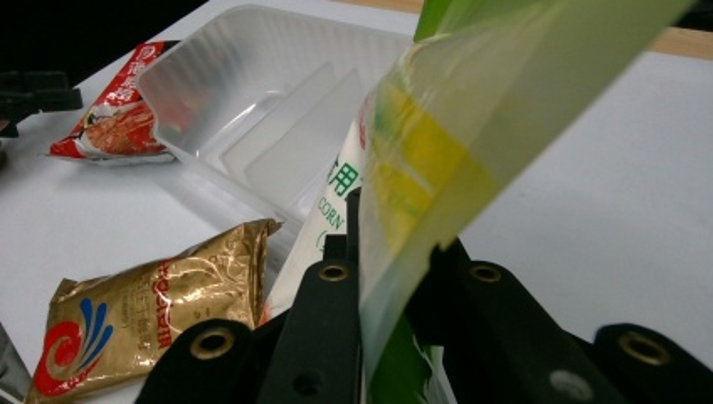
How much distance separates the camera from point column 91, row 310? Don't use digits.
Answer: Two hundred forty-four millimetres
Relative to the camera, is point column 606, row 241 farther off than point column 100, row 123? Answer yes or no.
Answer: No
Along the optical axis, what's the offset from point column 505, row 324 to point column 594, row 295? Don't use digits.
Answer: One hundred fifty-four millimetres
